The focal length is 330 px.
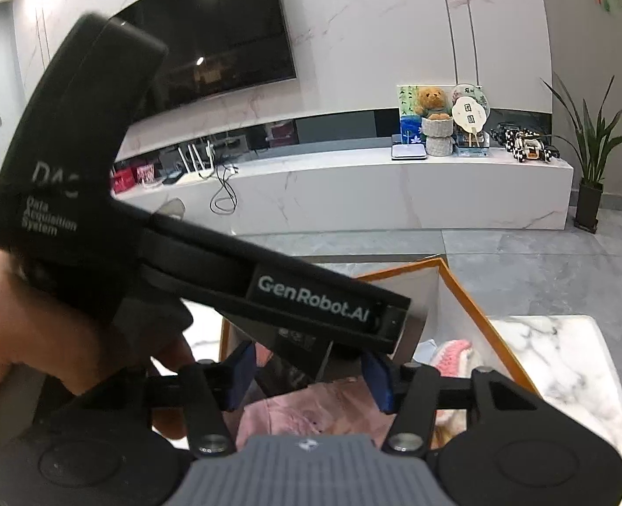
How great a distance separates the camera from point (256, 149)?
1669 millimetres

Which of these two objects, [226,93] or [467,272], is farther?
[226,93]

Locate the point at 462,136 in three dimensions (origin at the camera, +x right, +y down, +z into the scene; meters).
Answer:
(0.657, -0.513, 1.262)

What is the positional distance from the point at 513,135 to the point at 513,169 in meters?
0.24

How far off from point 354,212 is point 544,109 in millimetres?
1093

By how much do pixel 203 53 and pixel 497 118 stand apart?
143.1 centimetres

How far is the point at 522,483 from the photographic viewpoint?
38mm

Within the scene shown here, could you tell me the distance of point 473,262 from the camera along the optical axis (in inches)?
44.48

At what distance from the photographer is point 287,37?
121.9cm

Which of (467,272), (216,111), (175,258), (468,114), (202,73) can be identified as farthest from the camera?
(216,111)

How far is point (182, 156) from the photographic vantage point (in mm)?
1666

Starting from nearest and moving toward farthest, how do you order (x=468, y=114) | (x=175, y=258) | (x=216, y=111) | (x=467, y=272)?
(x=175, y=258), (x=467, y=272), (x=468, y=114), (x=216, y=111)

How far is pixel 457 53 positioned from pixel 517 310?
111.5 centimetres

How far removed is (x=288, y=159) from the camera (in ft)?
5.18

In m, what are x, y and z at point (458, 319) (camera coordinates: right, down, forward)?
(0.137, 0.060, 0.279)

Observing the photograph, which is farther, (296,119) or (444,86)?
(296,119)

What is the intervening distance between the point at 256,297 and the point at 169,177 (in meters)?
1.81

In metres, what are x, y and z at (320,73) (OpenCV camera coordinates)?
(0.044, -0.841, 1.374)

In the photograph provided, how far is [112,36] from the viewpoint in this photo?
0.07 meters

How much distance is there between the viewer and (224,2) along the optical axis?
45.38 inches

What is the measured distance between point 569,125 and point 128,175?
2.57m

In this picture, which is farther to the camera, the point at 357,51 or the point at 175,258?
the point at 357,51

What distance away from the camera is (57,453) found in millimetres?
41
